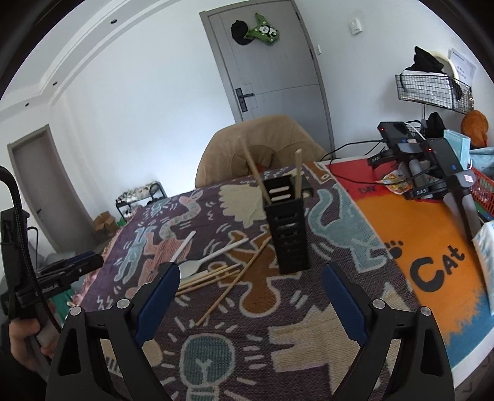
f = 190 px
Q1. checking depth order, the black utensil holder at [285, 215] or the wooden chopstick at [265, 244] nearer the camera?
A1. The black utensil holder is closest.

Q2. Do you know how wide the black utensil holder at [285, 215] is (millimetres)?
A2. 44 mm, roughly.

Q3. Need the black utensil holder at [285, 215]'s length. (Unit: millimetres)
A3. It's 141 mm long.

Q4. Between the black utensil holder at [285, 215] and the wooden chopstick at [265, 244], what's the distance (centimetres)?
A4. My estimate is 13.3 cm.

